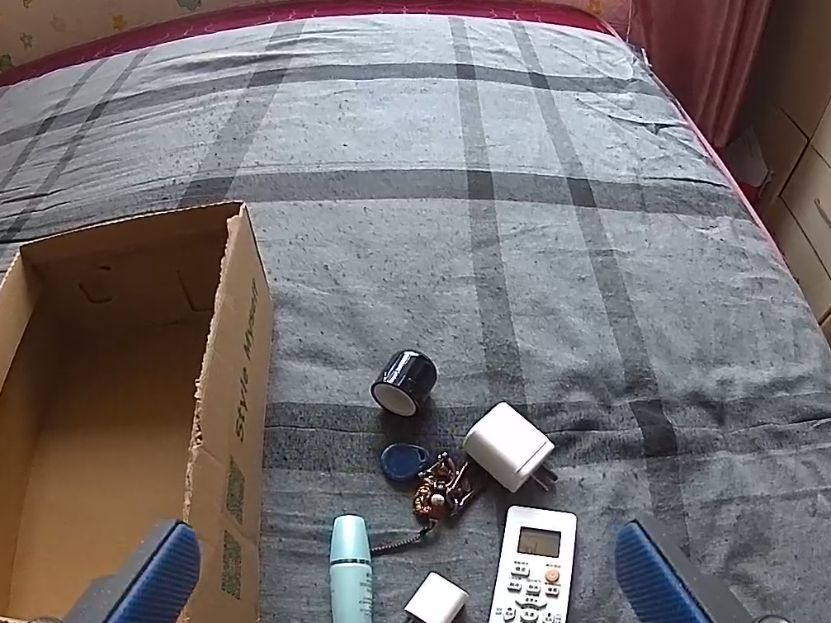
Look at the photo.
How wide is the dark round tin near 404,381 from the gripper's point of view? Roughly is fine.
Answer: around 0.04 metres
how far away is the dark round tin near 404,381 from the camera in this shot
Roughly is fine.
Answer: around 0.35 metres
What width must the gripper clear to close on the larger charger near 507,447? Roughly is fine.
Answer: around 0.06 metres
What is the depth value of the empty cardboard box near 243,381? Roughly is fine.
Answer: around 0.31 metres
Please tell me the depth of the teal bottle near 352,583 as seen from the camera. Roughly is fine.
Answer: around 0.28 metres
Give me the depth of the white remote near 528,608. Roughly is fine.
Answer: around 0.28 metres
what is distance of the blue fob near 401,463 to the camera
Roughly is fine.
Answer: around 0.35 metres
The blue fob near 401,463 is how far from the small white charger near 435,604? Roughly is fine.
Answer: around 0.10 metres
